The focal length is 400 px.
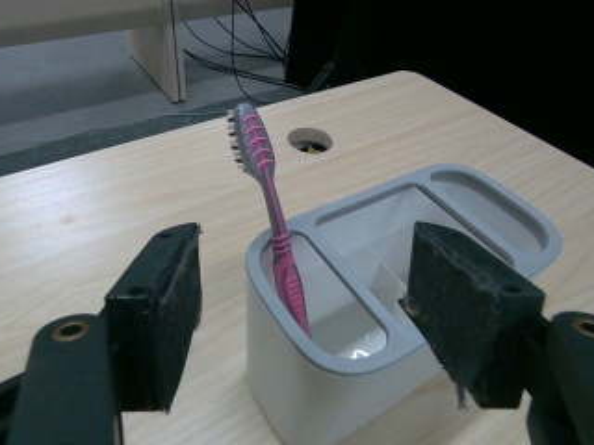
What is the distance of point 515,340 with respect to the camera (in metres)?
0.071

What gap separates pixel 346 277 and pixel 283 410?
80 mm

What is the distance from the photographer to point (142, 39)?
1731mm

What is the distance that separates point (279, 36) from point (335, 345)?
2.056m

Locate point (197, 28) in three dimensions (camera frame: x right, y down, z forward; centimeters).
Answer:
(-52.3, -101.8, 208.1)

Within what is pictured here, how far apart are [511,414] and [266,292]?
0.197 meters

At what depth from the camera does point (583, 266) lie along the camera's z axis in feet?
1.171

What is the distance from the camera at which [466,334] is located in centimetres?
7.9

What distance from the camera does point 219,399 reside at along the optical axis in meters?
0.236

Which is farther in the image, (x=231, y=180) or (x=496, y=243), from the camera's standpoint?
(x=231, y=180)

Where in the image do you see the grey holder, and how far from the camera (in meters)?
(364, 369), 0.140 meters

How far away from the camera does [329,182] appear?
396mm

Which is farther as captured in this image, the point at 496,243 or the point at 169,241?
the point at 496,243

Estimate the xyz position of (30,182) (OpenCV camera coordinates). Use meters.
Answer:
(-0.237, -0.036, 0.344)

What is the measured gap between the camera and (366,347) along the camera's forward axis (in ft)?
0.881

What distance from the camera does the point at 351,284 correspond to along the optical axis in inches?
6.59

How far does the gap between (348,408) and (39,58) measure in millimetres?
2227

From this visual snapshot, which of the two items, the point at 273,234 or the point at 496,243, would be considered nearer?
the point at 273,234
